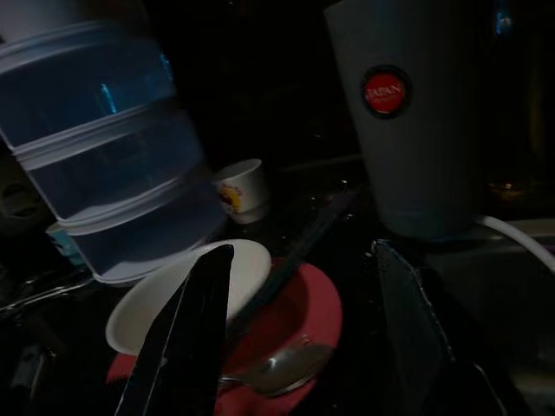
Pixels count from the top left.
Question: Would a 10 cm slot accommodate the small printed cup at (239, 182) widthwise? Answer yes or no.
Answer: yes

